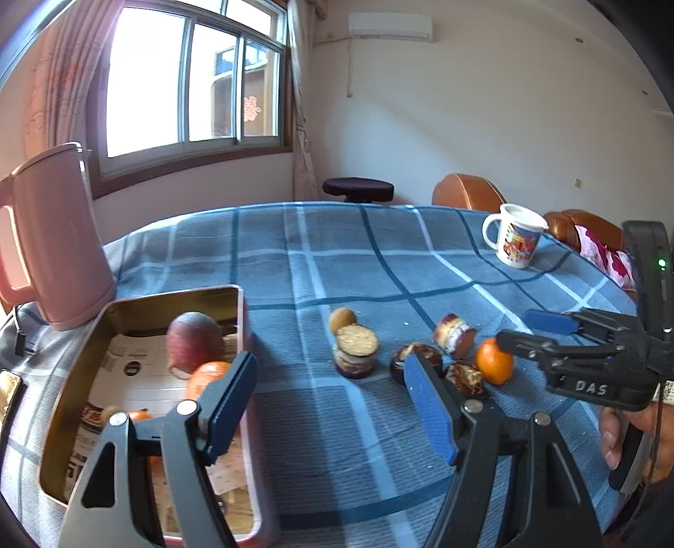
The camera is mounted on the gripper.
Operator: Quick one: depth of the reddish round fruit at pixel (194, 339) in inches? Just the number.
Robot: 6.4
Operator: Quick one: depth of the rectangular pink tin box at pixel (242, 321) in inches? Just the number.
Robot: 6.9
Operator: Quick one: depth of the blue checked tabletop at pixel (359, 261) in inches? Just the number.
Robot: 14.0
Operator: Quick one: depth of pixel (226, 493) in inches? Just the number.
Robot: 4.2
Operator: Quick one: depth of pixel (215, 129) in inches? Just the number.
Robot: 52.3
